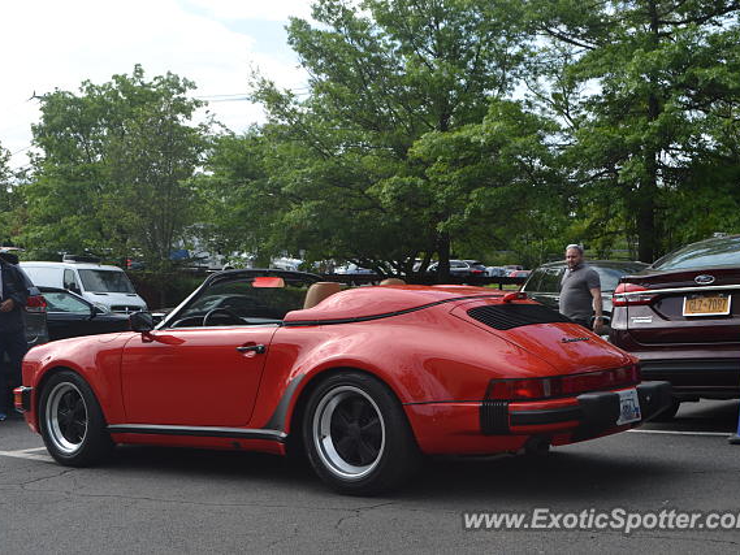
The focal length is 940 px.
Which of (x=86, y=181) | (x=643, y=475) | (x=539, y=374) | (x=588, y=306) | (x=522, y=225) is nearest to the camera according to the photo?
(x=539, y=374)

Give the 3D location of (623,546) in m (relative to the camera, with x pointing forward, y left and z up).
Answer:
(3.99, -1.07, -1.14)

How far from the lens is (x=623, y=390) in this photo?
5120 mm

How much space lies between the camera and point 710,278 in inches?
269

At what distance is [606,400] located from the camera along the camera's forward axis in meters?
4.82

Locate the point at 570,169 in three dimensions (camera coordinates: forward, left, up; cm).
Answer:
(2158, -458, 247)

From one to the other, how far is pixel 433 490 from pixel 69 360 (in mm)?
2683

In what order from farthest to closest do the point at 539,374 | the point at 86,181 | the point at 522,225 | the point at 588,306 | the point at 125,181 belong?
the point at 86,181
the point at 125,181
the point at 522,225
the point at 588,306
the point at 539,374

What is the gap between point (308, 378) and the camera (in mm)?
5098

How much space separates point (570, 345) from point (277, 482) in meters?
1.88

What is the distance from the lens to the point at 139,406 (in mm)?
5934

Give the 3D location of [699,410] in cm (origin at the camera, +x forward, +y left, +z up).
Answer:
(870, -303, -122)

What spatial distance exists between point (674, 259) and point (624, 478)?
2818 millimetres

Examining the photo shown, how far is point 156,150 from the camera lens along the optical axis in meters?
28.8

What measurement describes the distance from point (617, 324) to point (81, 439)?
4.07m

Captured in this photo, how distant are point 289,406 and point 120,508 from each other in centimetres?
105

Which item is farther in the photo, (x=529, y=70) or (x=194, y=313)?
(x=529, y=70)

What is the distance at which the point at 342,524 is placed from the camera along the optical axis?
177 inches

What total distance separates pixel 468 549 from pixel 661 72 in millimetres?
17333

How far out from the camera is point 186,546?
4222 millimetres

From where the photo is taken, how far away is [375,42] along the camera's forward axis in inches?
1027

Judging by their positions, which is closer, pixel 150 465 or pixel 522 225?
pixel 150 465

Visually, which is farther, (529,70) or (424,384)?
(529,70)
